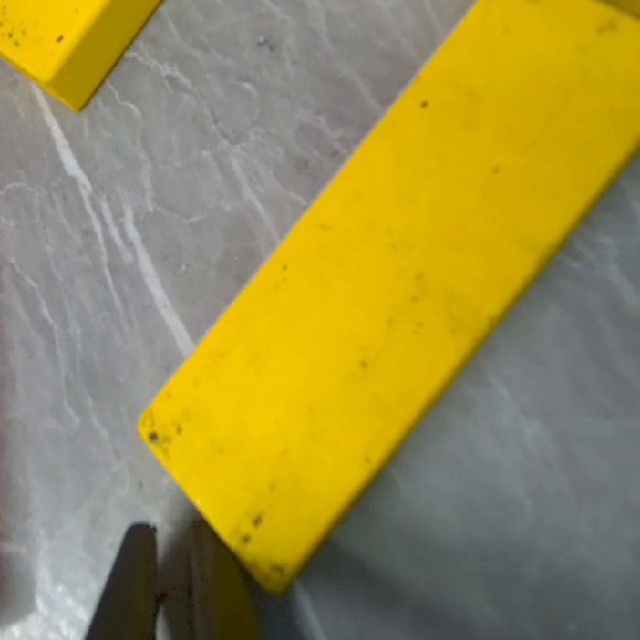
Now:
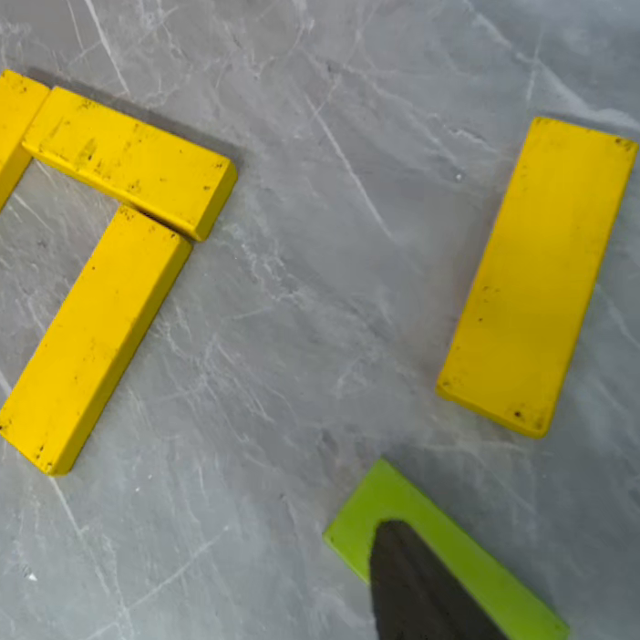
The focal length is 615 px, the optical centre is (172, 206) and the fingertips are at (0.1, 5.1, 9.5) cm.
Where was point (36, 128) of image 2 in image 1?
out of view
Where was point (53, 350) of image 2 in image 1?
[304, 281]
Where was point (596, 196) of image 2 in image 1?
out of view
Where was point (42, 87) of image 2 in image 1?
out of view
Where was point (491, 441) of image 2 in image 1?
out of view
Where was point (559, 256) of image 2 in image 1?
out of view
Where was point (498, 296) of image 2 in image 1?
out of view
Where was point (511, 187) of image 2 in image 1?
out of view
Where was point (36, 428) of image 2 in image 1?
[248, 466]
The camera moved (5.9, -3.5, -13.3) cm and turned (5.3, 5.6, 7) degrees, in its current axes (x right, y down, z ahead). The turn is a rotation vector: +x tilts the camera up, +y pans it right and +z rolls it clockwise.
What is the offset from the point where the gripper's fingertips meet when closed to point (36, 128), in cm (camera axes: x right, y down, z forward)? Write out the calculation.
Match in image 1: out of view, so can't triangulate
Depth by eye ≈ 26.4 cm
Right of the camera ≈ -5.8 cm
Down from the camera ≈ -3.1 cm
From the fingertips = (right, down, depth) − fingertips = (-5.8, -3.1, 26.4) − (0.1, 5.1, 9.5) = (-5.9, -8.2, 16.9) cm
Between the fingers? no
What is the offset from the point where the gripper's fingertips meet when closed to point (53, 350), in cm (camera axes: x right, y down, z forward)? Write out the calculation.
Match in image 1: (304, 281)
Lens distortion: small
Without the rotation = (304, 281) rotated by (-5.3, -5.6, -7) degrees = (255, 325)
Parallax in x = 255 − 53 = 202 px
Pixels from centre = 255 − 172 = 83 px
Depth = (focal length × move right − pixels from centre × move ahead) / parallax = (615 × 5.9 − 83 × (-13.3)) / 202 = (3628.5 − (-1103.9)) / 202 = 4732.4 / 202 = 23.4 cm
Right of the camera ≈ -4.5 cm
Down from the camera ≈ 5.1 cm
From the fingertips = (right, down, depth) − fingertips = (-4.5, 5.1, 23.4) − (0.1, 5.1, 9.5) = (-4.6, 0.0, 13.9) cm
Between the fingers? no
